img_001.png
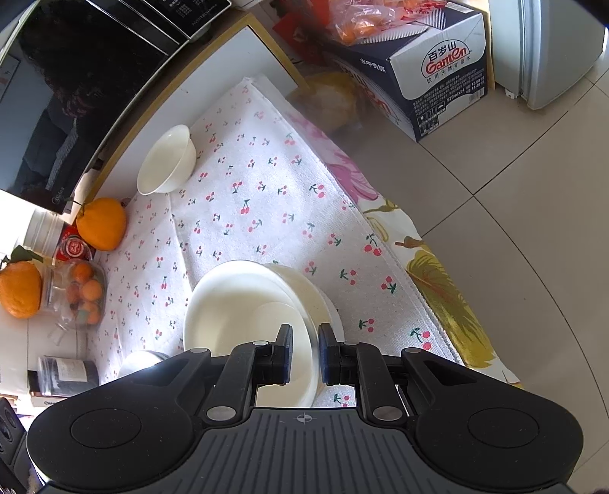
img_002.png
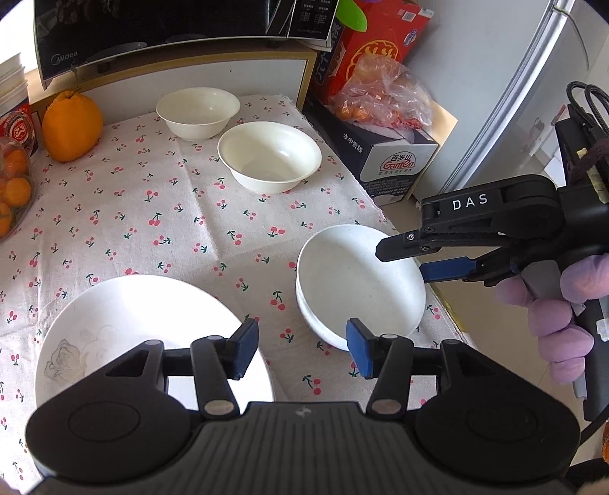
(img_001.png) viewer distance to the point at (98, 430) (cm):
4.1
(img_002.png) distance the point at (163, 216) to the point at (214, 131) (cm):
13.8
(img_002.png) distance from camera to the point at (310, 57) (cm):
43.4
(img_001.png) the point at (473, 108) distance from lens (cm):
49.6
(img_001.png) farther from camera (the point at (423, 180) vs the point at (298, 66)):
point at (298, 66)
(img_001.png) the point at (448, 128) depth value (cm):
51.8
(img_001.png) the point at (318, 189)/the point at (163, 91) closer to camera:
point at (318, 189)
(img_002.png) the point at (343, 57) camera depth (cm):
52.6
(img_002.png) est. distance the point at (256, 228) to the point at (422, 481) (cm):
26.7
